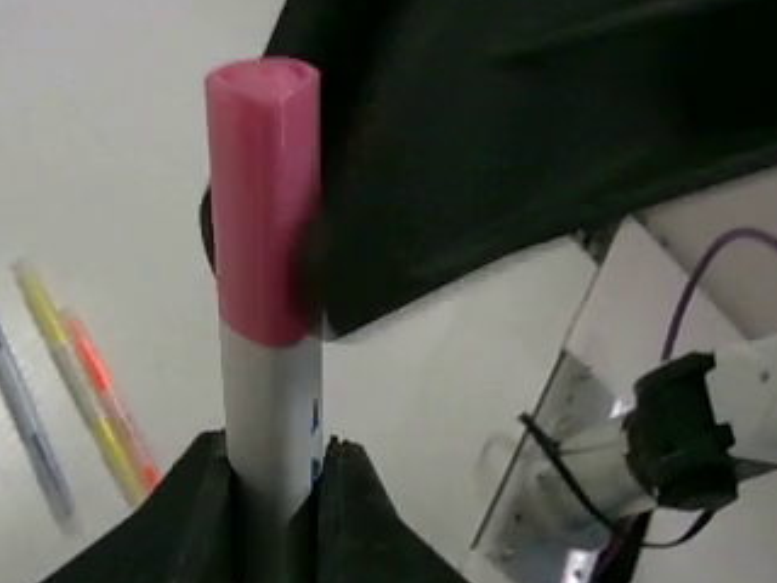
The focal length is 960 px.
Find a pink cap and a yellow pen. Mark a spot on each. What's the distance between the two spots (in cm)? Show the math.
Pink cap: pixel (263, 103), depth ≈ 9.3 cm
Yellow pen: pixel (30, 285), depth ≈ 52.1 cm
Gap across the image ≈ 15.2 cm
Depth gap = 52.1 - 9.3 = 42.8 cm
Distance = √(gap across the image² + depth gap²) = √(15.2² + 42.8²) = 45.4 cm
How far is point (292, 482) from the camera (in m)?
0.123
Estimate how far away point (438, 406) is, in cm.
65.5
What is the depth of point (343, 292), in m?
0.103
